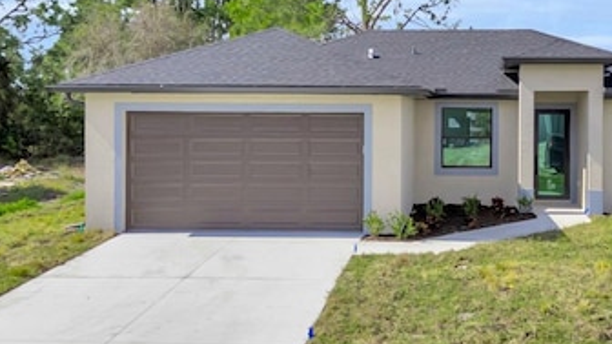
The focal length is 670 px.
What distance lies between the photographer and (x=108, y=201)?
1239 centimetres

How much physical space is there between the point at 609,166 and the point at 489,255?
5.49 meters

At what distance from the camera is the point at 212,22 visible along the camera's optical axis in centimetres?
3581

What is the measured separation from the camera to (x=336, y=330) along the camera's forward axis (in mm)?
6914

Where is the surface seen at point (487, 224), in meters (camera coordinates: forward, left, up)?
(12.34, -3.41, -1.00)

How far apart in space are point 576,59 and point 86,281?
942 cm

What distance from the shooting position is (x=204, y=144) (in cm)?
1225

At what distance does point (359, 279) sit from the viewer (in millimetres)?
8788

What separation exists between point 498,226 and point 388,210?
85.0 inches

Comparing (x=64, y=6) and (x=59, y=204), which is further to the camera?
(x=64, y=6)

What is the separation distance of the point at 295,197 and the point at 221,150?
5.14 feet

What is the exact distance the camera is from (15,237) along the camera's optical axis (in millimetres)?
12218

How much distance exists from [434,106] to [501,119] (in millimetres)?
1504

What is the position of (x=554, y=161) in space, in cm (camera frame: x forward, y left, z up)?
(1507, -583, 23)

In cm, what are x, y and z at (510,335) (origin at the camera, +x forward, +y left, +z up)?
(636, -198, -159)

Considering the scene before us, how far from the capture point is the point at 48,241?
11.8 metres

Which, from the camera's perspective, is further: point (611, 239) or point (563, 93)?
point (563, 93)

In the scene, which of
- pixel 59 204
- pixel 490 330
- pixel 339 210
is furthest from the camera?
pixel 59 204

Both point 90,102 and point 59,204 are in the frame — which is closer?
point 90,102

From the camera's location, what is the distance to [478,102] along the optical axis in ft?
46.6

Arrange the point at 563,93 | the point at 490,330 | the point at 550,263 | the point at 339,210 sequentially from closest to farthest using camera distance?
the point at 490,330 → the point at 550,263 → the point at 339,210 → the point at 563,93

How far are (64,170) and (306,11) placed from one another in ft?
40.4

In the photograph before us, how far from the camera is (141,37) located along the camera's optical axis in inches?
1182
